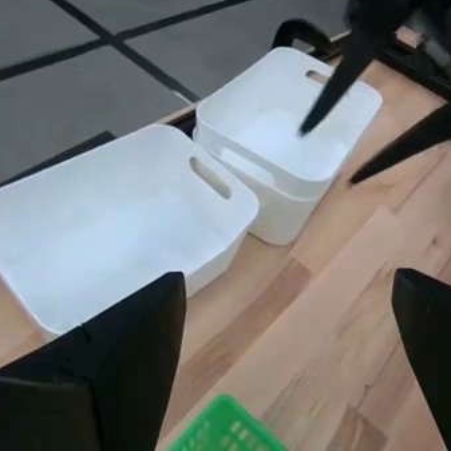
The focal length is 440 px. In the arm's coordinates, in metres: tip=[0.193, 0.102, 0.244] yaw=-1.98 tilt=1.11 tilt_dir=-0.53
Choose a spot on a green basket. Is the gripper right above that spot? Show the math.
Green basket: pixel (225, 430)
Going straight down, the gripper lands: below the picture
Error right in the picture ~ 0.024 m
Error up in the picture ~ 0.030 m
Picture right, in the arm's axes = (cos(yaw), sin(yaw)) = (cos(-1.98), sin(-1.98)) = (-0.398, -0.917)
Picture up, in the arm's axes = (-sin(yaw), cos(yaw)) = (0.917, -0.398)
Move = error right * picture right + error up * picture up = 0.024 * (-0.398, -0.917) + 0.030 * (0.917, -0.398) = (0.018, -0.034) m
Target = tip + move = (0.193, 0.102) + (0.018, -0.034) = (0.211, 0.068) m
Distance to move = sqrt(0.018**2 + (-0.034)**2) = 0.038 m
Lined up (within 0.02 m)? 0.038 >= 0.02, so no
